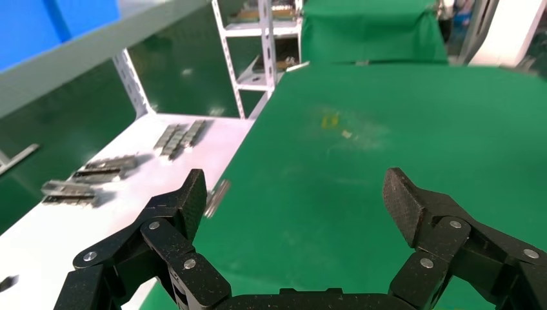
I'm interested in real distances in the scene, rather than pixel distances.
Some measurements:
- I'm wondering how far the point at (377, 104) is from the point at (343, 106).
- around 7.3 cm
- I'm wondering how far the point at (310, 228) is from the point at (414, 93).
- around 44.0 cm
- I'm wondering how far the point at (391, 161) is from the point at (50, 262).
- around 66.8 cm
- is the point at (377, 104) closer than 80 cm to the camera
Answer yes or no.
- yes
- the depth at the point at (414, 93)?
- around 64.1 cm
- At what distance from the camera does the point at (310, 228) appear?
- around 39.9 cm
